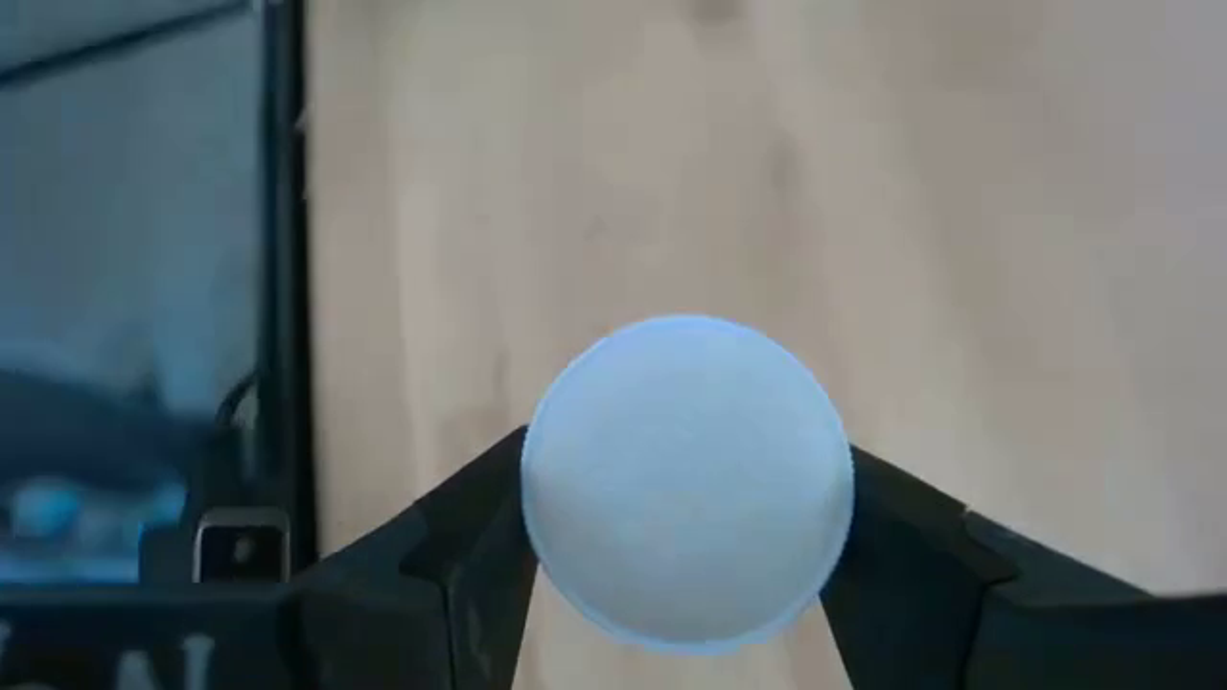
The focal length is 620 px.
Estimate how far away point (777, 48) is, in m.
0.285
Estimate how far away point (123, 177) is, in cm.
34.2
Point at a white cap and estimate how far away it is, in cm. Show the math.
Location: (687, 468)
Edge pixels: (687, 317), (687, 652)
Apparent size = 652 - 317 = 335 px
Real size ~ 4.4 cm
Distance from the camera = focal length * real size / apparent size = 620 * 4.4 / 335 = 8.1 cm
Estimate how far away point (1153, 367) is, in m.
0.222
